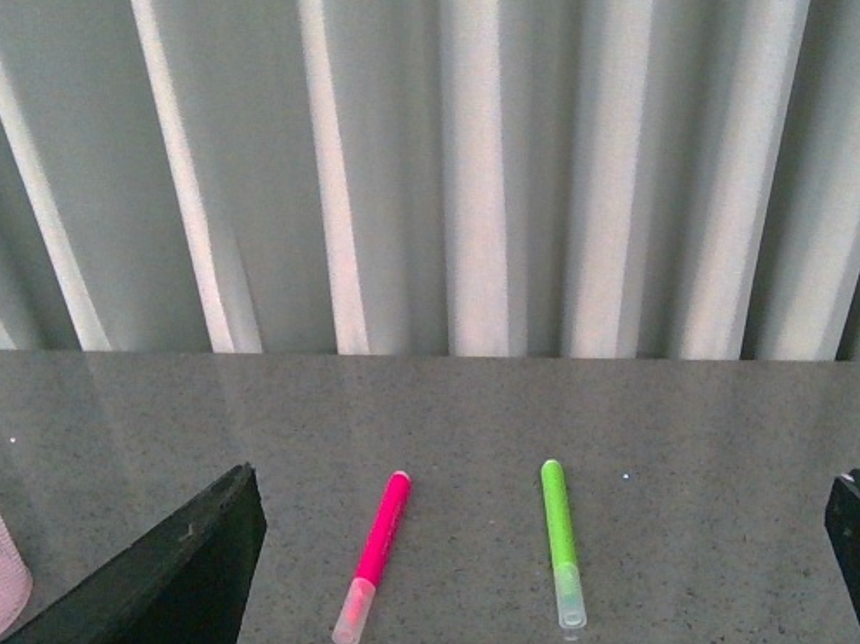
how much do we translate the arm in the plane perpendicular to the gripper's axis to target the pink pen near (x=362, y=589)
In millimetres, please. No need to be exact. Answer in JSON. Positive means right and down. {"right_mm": -76, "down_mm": 265}
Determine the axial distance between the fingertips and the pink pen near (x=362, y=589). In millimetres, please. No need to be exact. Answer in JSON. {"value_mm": 200}
